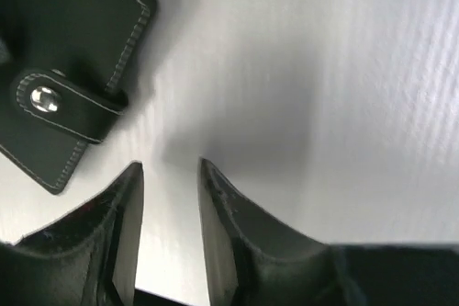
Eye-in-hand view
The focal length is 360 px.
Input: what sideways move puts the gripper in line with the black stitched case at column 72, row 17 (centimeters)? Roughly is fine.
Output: The lateral offset of the black stitched case at column 72, row 17 from the gripper fingertips is 4 cm left.
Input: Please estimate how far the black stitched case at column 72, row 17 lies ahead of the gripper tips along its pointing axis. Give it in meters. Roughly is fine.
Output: Looking down the gripper's axis, the fingertips are behind the black stitched case at column 72, row 17 by 0.04 m.
